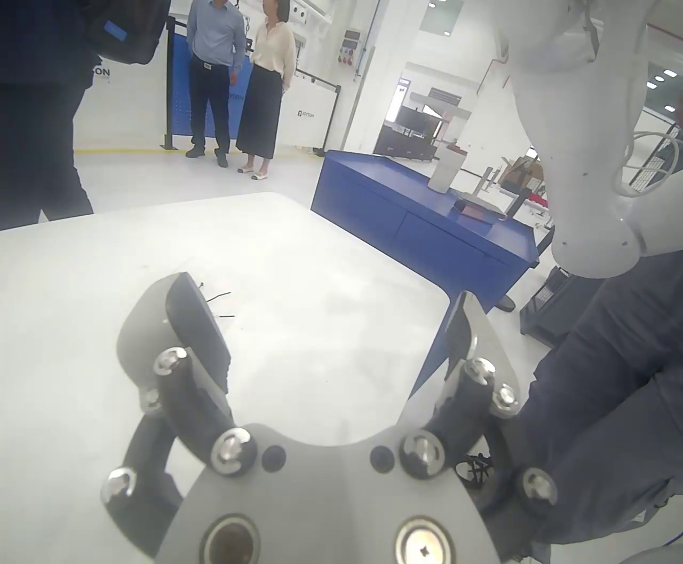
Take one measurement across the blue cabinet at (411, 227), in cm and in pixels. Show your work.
Actual size ≈ 60.7 cm
Edges: (318, 182), (517, 279)
Apparent size = √((517 - 318)² + (279 - 182)²) = 221 px
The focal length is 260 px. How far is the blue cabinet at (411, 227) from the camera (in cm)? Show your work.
Depth = focal length × actual size / apparent size = 260 × 60.7 / 221 = 71.4 cm
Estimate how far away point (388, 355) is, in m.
0.40
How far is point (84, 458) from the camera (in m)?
0.19
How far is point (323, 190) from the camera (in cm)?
80.5
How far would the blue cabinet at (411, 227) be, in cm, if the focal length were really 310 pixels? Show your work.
Depth = focal length × actual size / apparent size = 310 × 60.7 / 221 = 85.1 cm
